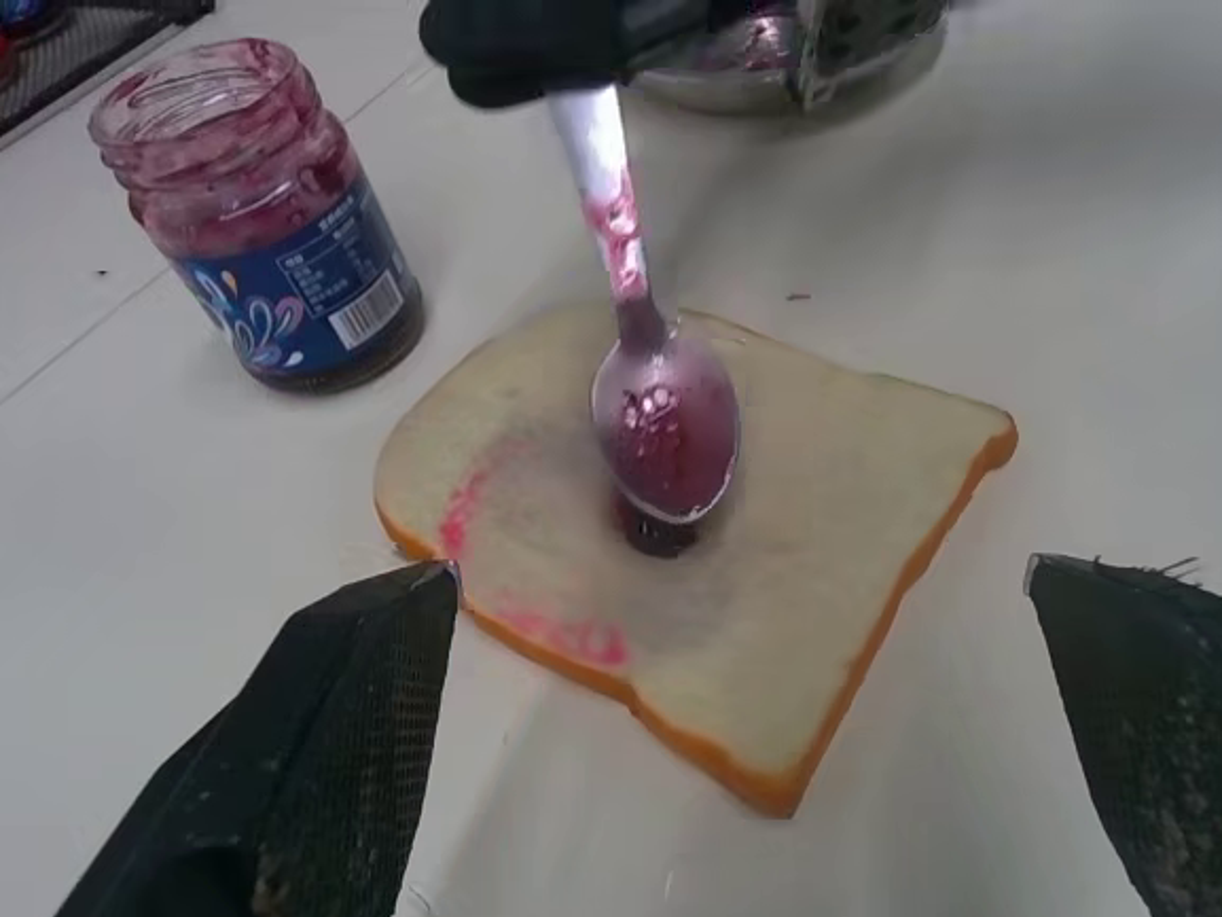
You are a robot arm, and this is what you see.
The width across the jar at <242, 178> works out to 53 mm.
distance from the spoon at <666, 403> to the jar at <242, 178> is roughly 122 mm
